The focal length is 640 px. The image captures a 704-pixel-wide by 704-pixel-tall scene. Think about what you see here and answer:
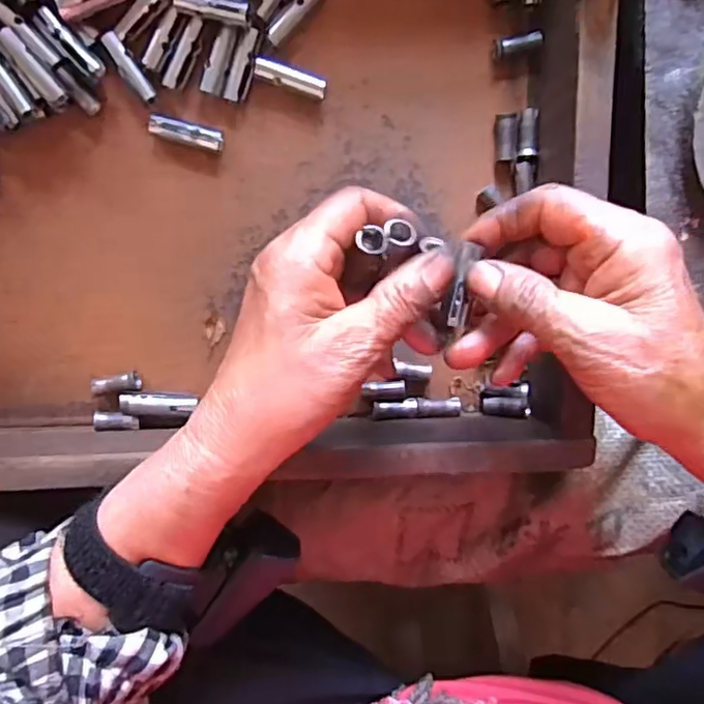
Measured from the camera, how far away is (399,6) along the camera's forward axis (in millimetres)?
331

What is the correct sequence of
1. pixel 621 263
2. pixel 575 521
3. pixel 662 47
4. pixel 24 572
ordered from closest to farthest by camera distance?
pixel 621 263 → pixel 24 572 → pixel 662 47 → pixel 575 521

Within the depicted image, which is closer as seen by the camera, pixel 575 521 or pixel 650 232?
pixel 650 232

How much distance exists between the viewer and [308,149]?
13.42 inches

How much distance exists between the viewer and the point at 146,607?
0.27 metres

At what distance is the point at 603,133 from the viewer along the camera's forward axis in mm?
293

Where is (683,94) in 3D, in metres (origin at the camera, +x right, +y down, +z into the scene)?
(0.160, -0.124, 0.306)

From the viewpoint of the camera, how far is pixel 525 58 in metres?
0.34

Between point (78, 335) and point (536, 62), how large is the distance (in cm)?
28.9

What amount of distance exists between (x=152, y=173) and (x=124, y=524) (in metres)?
0.19

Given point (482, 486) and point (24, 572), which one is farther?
point (482, 486)

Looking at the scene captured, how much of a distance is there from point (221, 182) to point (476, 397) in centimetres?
18.6

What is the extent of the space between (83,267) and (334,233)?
0.17 m

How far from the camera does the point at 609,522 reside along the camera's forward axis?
363 mm

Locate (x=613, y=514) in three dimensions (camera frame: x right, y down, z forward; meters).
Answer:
(0.149, 0.093, 0.363)

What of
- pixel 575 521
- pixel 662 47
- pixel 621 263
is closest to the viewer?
pixel 621 263

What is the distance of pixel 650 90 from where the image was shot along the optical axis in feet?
1.02

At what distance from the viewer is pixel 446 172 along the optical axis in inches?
13.48

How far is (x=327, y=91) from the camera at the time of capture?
13.22 inches

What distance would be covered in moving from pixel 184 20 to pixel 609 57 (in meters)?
0.20

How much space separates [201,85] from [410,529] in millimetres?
269

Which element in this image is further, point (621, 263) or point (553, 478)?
point (553, 478)

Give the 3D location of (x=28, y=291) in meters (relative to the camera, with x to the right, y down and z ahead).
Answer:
(-0.177, -0.033, 0.348)
